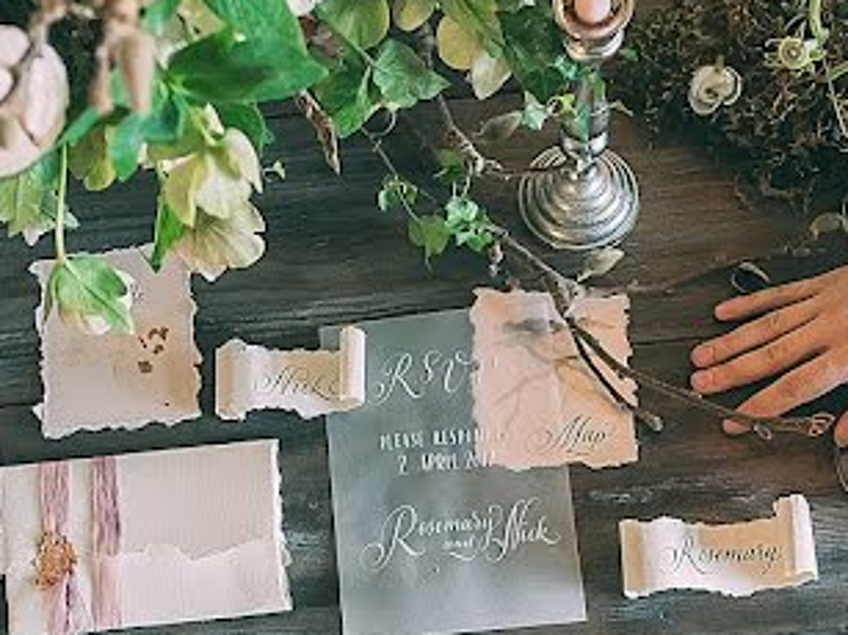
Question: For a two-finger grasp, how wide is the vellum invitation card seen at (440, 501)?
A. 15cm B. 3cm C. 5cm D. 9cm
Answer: A

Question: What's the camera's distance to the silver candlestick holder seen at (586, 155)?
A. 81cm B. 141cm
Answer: B

